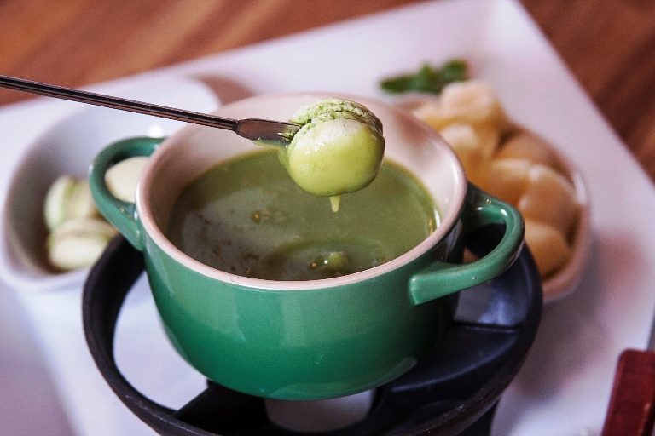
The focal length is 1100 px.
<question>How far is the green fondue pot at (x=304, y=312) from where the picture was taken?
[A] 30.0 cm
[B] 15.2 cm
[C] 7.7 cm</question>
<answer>[A]</answer>
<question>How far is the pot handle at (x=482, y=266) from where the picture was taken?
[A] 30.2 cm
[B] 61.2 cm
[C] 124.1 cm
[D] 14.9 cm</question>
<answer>[A]</answer>
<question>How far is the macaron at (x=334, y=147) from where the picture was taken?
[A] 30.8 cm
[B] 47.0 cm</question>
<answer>[A]</answer>
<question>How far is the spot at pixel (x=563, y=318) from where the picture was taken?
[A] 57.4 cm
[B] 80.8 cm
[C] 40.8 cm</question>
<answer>[C]</answer>
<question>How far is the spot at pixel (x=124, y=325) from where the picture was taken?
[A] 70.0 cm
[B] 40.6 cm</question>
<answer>[B]</answer>
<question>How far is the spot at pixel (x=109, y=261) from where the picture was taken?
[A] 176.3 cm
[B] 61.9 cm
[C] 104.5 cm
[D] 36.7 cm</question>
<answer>[D]</answer>
